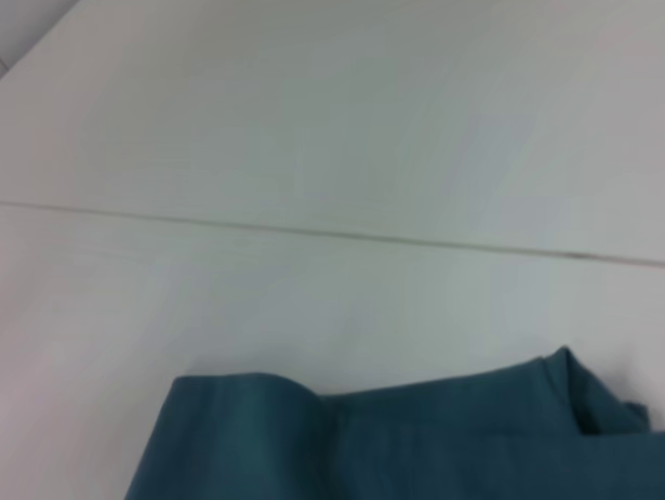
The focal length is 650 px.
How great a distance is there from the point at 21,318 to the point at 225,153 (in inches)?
7.88

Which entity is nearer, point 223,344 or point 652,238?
point 652,238

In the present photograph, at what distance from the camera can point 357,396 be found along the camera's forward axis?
33.4 cm

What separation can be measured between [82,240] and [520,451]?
387 millimetres

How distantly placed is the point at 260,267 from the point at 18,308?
20.1cm

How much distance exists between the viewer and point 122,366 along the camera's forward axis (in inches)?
16.60

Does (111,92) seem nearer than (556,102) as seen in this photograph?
No

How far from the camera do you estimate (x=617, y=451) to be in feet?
0.883

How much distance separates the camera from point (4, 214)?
0.601 meters

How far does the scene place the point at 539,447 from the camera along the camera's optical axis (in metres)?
0.283

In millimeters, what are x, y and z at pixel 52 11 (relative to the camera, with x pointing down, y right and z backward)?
(-316, -370, -877)

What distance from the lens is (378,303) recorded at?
1.252 ft

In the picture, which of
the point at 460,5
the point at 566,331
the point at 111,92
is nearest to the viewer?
the point at 566,331

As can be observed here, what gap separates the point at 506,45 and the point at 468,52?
2.9cm

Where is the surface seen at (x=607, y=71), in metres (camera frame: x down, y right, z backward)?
(-0.120, 0.185, -0.444)

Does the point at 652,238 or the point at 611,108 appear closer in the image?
the point at 652,238

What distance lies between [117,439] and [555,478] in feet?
0.799

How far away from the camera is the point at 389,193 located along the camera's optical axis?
0.441 m

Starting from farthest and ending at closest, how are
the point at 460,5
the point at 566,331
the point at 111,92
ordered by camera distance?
the point at 111,92 > the point at 460,5 > the point at 566,331

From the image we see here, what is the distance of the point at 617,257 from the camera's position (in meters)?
0.347

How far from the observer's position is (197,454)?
1.058 feet

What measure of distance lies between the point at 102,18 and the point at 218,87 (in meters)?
0.312

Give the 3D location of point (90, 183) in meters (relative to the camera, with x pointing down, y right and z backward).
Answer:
(-0.059, -0.215, -0.586)
